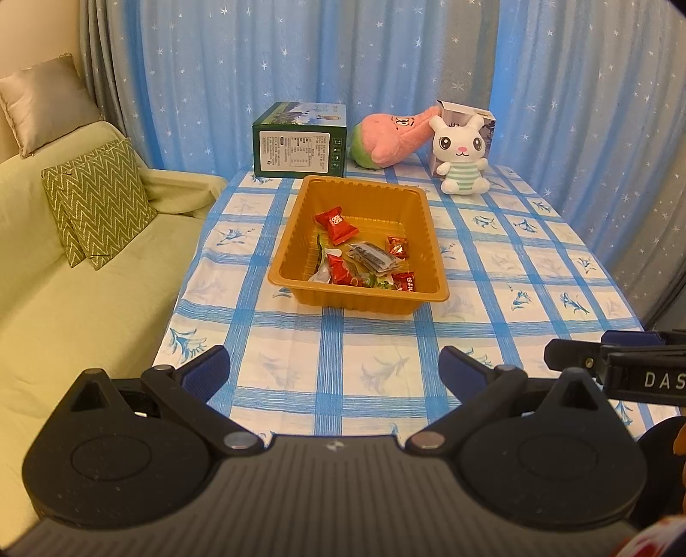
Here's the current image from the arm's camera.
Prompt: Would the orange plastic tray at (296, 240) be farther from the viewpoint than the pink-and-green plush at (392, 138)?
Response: No

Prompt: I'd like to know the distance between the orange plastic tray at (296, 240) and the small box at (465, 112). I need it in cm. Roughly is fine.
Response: 52

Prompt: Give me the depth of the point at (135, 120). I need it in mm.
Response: 1085

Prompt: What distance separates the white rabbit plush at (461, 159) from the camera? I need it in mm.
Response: 638

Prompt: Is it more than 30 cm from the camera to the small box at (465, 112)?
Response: Yes

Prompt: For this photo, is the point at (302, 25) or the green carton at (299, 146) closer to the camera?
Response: green carton at (299, 146)

